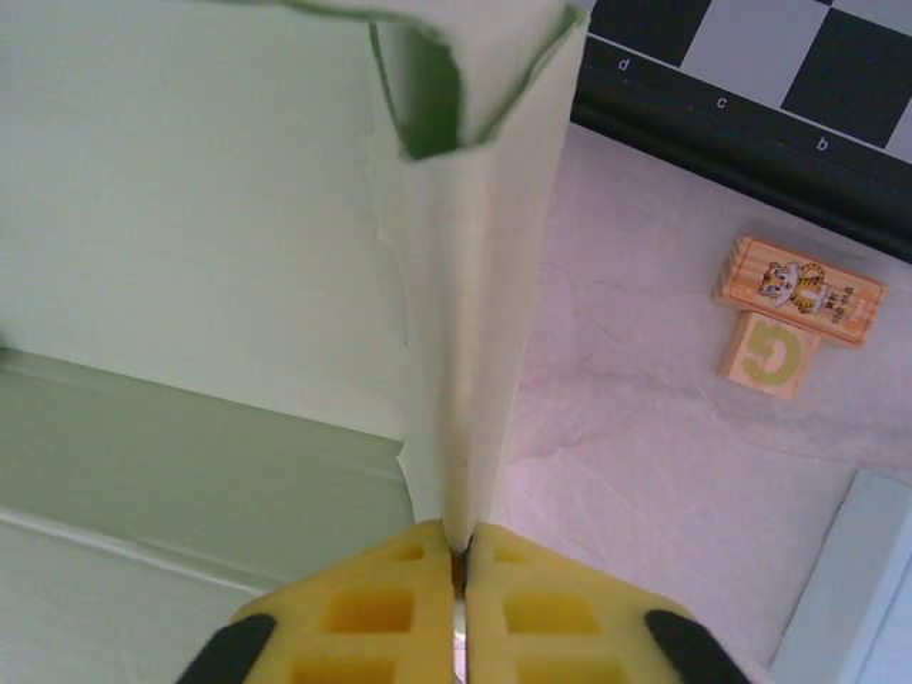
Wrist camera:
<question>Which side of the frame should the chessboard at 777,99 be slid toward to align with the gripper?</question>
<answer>Left.</answer>
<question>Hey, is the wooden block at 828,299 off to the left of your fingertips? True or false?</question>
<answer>False.</answer>
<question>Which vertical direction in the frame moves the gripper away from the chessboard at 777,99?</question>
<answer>Down.</answer>
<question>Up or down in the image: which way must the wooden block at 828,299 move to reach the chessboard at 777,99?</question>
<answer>Up.</answer>
